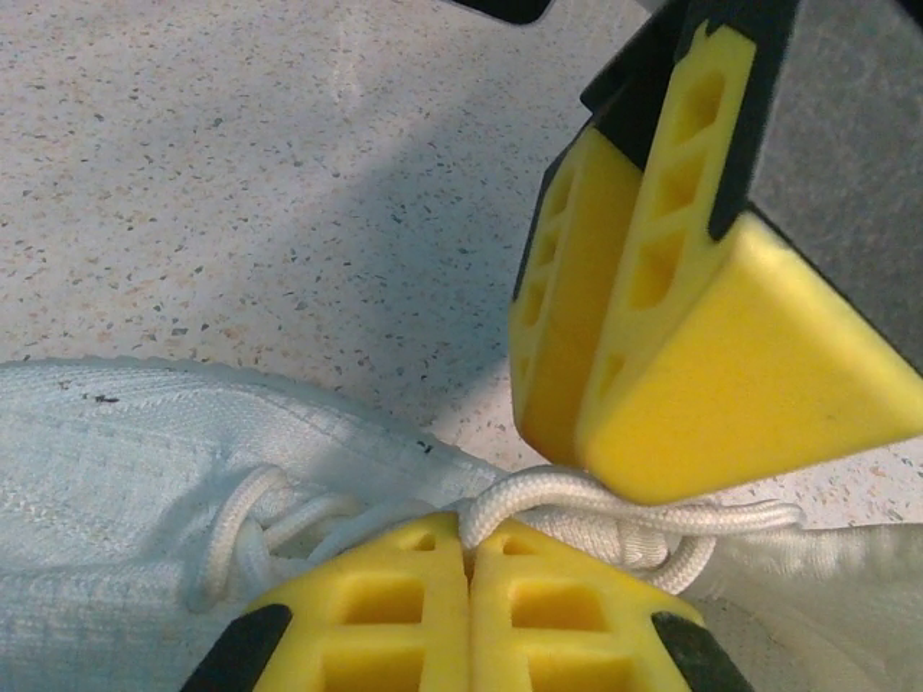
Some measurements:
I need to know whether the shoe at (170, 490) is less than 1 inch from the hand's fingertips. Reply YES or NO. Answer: NO
